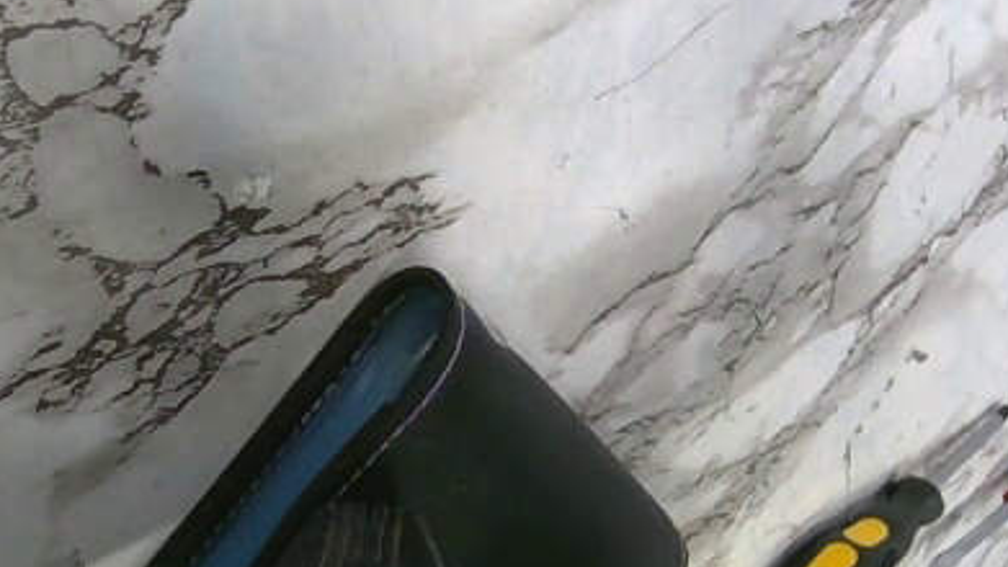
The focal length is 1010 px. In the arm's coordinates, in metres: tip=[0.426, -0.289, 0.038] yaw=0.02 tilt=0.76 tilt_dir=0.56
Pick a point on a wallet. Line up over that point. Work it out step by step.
Wallet: at (413, 416)
Where the gripper would land: (292, 473)
Error right in the picture ≈ 0.009 m
Error up in the picture ≈ 0.016 m
Picture right, in the arm's axes = (cos(yaw), sin(yaw)) = (cos(0.02), sin(0.02)) = (1.000, 0.020)
Picture up, in the arm's axes = (-sin(yaw), cos(yaw)) = (-0.020, 1.000)
Move = error right * picture right + error up * picture up = 0.009 * (1.000, 0.020) + 0.016 * (-0.020, 1.000) = (0.009, 0.016) m
Target = tip + move = (0.426, -0.289) + (0.009, 0.016) = (0.435, -0.273) m
Length of the move = sqrt(0.009^2 + 0.016^2) = 0.018 m
Already lined up (within 0.02 m)? 0.018 < 0.02, so yes
